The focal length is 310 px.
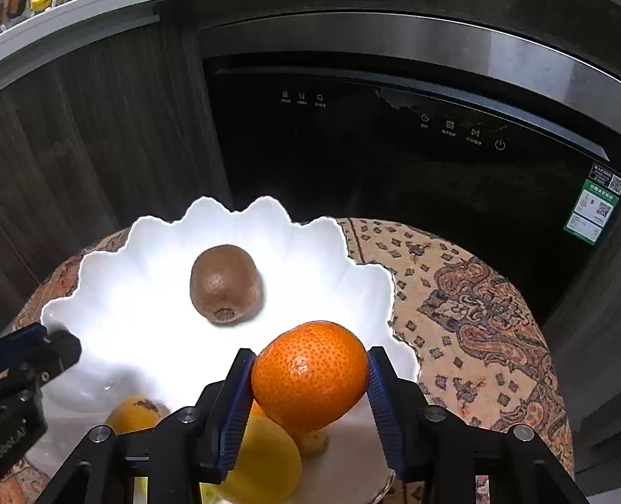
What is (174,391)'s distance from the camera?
8.07 inches

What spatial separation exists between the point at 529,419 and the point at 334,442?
0.153m

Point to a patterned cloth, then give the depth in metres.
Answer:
(466, 309), 0.246 metres

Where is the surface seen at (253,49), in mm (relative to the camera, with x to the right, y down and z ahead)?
(-78, -280, 355)

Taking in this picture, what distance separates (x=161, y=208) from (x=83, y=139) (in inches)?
8.22

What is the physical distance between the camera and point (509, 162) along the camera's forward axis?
0.848ft

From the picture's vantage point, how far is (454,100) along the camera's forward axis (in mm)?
259

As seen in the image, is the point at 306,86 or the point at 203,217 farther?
the point at 306,86

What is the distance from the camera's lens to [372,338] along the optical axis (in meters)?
0.183

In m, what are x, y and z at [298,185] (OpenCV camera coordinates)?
(-0.019, -0.105, 0.480)

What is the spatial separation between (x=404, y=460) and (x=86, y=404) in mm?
244

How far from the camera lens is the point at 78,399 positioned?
0.574ft

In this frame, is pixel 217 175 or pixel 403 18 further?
pixel 217 175

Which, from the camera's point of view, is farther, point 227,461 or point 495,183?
point 495,183

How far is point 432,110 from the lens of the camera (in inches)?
11.07

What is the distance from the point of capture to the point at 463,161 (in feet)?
0.965

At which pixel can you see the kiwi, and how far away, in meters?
[225, 283], 0.222 meters

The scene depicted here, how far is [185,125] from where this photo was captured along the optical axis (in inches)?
19.67

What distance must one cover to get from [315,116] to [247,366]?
1.150 ft
